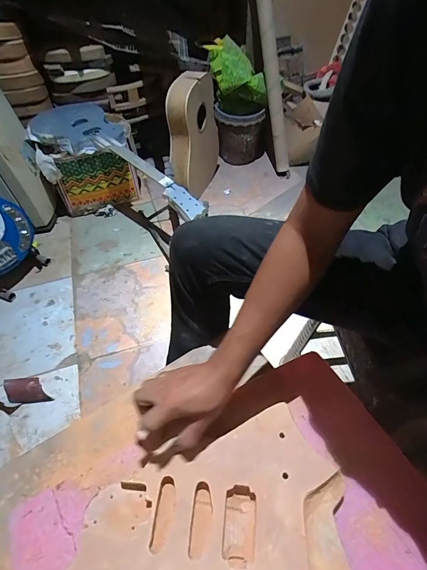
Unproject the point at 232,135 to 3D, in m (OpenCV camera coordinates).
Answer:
(0.093, -0.738, 1.586)

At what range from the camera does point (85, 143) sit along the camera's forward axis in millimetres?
1255

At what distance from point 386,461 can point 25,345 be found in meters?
1.074

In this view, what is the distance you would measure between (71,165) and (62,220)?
0.270 m

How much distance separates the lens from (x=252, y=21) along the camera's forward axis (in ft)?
4.503

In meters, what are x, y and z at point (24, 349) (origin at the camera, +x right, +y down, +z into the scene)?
(-0.633, 0.215, 1.071)

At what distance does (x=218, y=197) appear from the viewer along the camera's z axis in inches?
61.18

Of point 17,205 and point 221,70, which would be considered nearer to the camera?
point 17,205

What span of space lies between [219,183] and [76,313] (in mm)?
944

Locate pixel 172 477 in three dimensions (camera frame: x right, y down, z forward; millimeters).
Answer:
(-56, 263, 438)

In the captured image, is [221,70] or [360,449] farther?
[221,70]

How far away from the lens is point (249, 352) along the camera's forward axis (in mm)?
427

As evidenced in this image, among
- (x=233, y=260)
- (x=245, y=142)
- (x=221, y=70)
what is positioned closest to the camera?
(x=233, y=260)

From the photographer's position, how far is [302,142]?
163.8 cm

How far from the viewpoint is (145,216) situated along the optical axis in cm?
142.7

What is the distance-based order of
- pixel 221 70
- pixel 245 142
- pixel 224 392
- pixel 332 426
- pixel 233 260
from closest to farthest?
pixel 224 392, pixel 233 260, pixel 332 426, pixel 221 70, pixel 245 142

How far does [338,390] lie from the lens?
59.2 cm

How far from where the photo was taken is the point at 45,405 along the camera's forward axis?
3.110 ft

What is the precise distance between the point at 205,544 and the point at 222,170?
1.603 meters

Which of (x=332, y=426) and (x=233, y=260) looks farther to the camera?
(x=332, y=426)

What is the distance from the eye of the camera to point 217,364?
0.435 metres

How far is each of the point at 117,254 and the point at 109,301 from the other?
24.0cm

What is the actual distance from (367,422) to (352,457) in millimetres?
67
